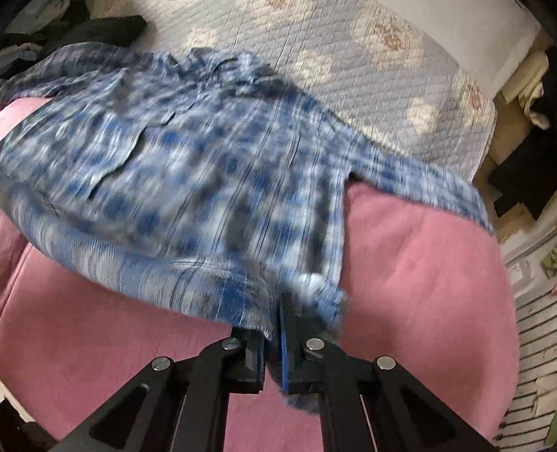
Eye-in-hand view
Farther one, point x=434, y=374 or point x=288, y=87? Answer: Point x=288, y=87
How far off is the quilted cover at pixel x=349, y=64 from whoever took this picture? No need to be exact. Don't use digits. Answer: Forty-three centimetres
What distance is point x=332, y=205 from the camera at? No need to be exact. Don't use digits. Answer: Twenty-eight centimetres
